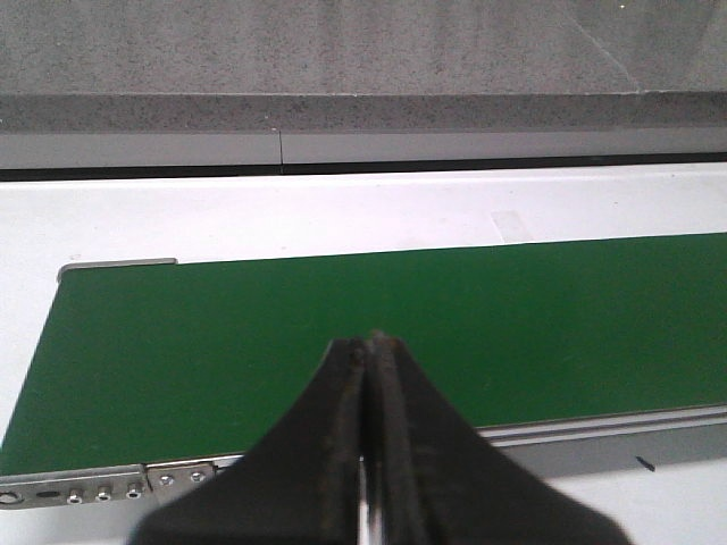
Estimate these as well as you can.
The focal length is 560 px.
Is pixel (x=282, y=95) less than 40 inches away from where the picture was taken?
yes
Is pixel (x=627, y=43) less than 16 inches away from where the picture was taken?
no
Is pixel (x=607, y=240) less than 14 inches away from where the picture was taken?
no
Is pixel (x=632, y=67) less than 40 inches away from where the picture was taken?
yes
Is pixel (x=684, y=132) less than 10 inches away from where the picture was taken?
no
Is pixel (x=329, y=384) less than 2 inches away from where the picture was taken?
no
